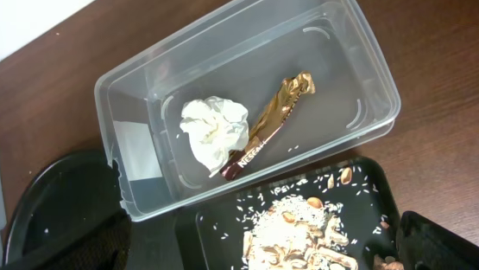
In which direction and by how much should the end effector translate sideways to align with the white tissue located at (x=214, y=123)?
left 62 millimetres

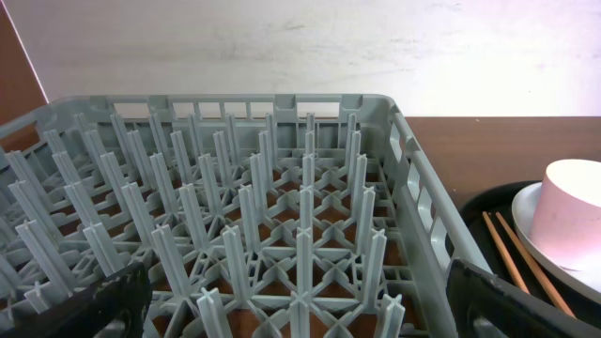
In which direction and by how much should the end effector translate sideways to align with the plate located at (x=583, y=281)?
right 260 millimetres

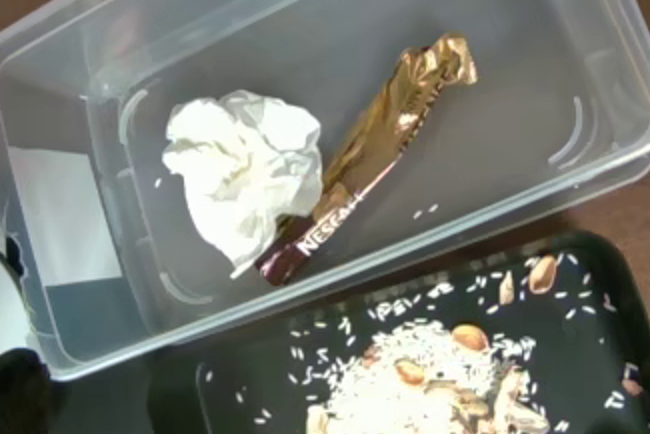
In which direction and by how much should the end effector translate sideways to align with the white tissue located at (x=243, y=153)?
left 62 millimetres

